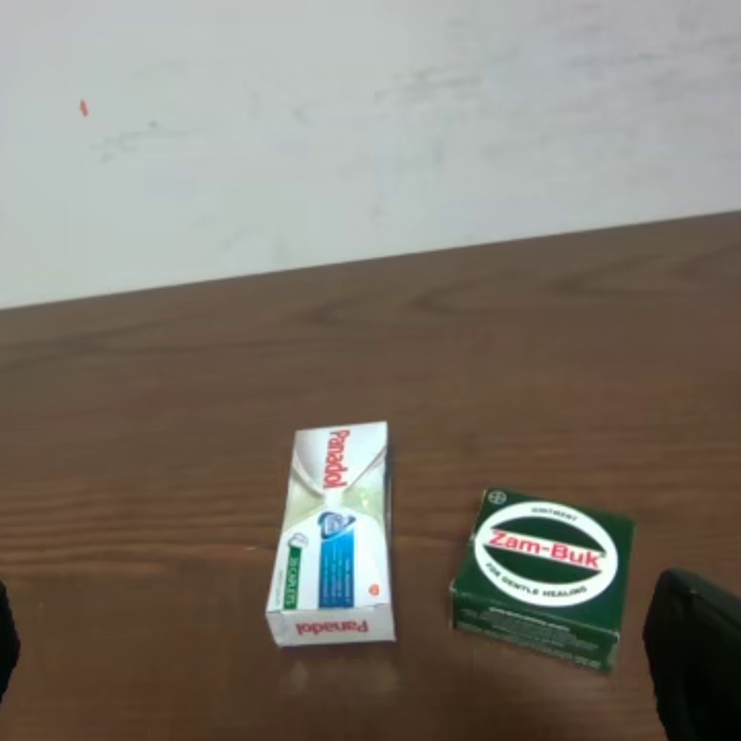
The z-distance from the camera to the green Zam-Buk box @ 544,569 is 265 millimetres.
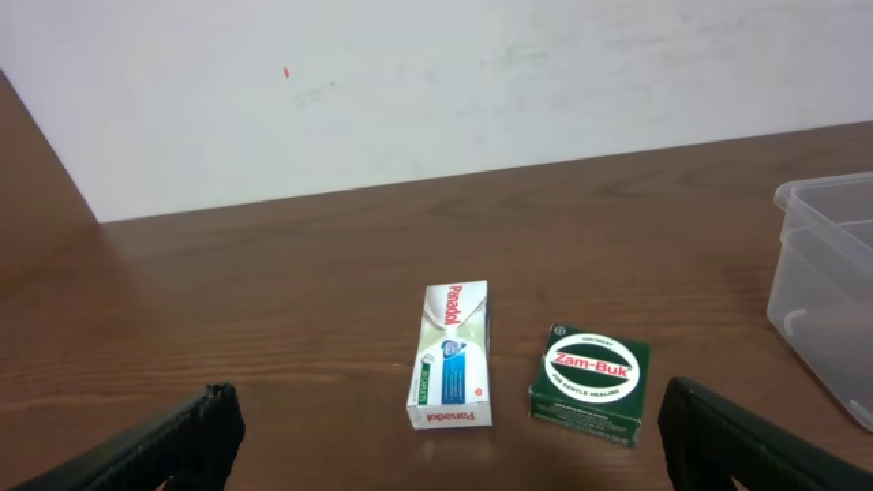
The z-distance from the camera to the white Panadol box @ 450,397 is 267 millimetres.
